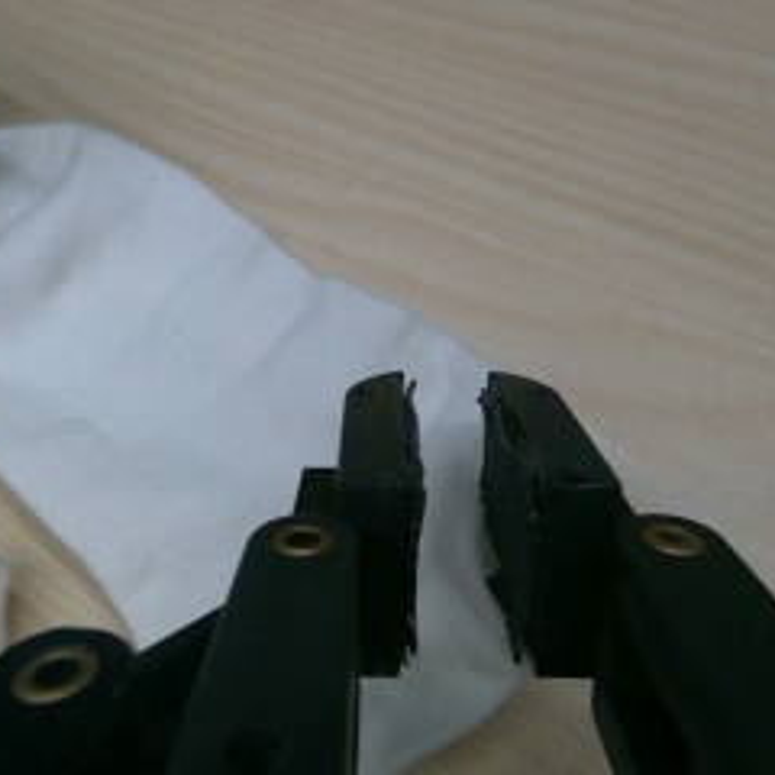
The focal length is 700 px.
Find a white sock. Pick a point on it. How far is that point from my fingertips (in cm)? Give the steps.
Where the fingertips would meet: at (438, 428), depth ~ 11.2 cm
White sock: at (134, 353), depth ~ 16.2 cm
Ahead = object depth - fingertip depth = 16.2 - 11.2 = 5.0 cm
Right of the fingertips ~ -6.6 cm
Down from the fingertips ~ -1.4 cm
Distance = sqrt(ahead**2 + right**2 + down**2) = sqrt(5.0**2 + (-6.6)**2 + (-1.4)**2) = 8.4 cm
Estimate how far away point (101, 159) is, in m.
0.19
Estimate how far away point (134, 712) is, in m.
0.06
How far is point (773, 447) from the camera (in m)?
0.14
